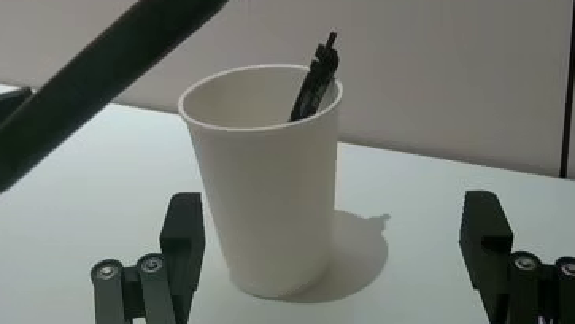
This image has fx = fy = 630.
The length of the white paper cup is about 0.13 m.
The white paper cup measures 0.07 m across.
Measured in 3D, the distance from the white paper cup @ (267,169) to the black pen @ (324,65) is 0.07 m.
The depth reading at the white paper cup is 0.31 m.
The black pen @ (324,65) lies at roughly 0.35 m from the camera.
